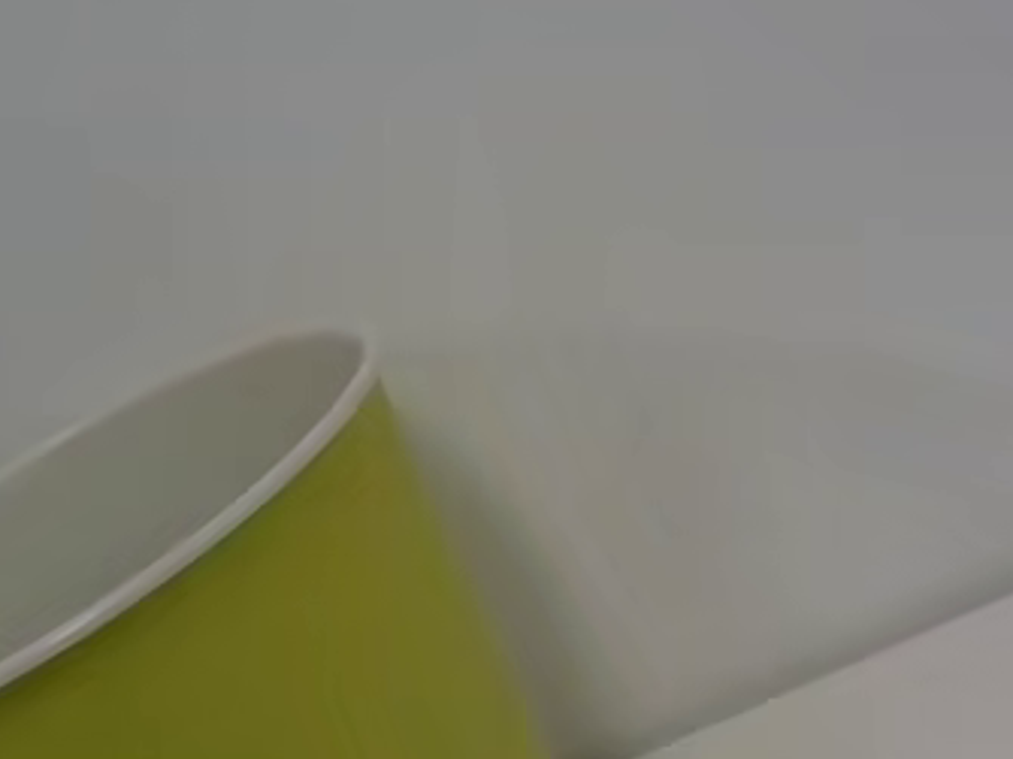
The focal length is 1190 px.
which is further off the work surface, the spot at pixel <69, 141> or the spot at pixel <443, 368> spot at pixel <69, 141>
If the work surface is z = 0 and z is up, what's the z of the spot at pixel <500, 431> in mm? 155
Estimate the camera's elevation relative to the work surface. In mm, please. 310
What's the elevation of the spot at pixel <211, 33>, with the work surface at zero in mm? 325
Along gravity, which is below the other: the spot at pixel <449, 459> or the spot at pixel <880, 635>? spot at pixel <880, 635>
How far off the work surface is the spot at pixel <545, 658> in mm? 57
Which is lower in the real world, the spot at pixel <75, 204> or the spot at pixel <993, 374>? spot at pixel <993, 374>
